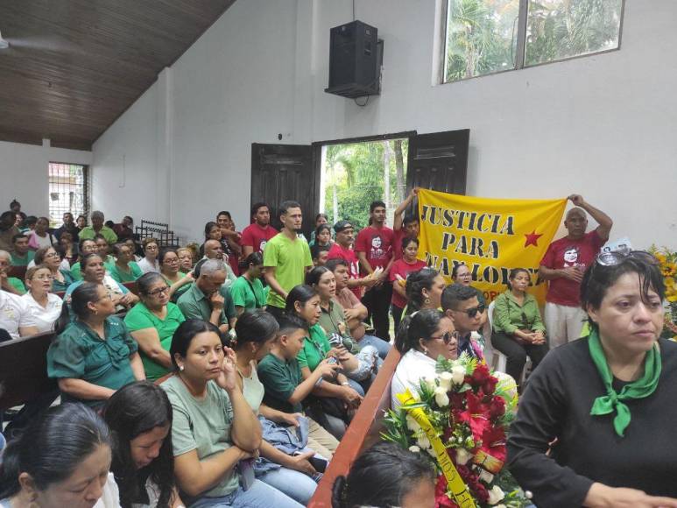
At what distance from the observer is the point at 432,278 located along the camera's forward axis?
11.6 ft

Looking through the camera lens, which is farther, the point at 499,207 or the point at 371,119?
the point at 371,119

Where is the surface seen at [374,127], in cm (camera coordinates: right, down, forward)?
(51, -178, 679)

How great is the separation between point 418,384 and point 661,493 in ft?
3.51

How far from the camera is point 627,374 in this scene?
3.86 ft

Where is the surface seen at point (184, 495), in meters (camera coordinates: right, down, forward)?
(-0.60, 0.94, 1.88)

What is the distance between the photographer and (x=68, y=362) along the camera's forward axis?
8.16ft

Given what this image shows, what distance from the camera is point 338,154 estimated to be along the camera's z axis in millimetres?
8102

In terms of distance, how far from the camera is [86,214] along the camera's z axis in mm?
12602

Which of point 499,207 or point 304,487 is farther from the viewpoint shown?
point 499,207

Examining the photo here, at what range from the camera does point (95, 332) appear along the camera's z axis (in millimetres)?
2637

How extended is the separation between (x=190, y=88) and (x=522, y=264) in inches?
300

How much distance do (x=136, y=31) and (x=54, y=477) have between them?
941 cm

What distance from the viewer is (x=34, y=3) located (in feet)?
25.7

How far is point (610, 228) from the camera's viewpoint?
4598 mm

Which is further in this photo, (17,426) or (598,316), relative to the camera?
(17,426)

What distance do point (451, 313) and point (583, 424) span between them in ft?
5.90

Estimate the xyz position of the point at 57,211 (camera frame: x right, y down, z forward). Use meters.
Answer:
(-7.29, -1.10, 12.48)

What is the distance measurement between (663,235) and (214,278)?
4053mm

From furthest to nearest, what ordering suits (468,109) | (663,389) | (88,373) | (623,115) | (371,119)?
(371,119)
(468,109)
(623,115)
(88,373)
(663,389)

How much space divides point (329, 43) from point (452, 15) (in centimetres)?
193

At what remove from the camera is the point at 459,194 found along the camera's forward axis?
5.77 m

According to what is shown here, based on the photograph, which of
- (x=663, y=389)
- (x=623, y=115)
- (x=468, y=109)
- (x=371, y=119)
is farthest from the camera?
(x=371, y=119)
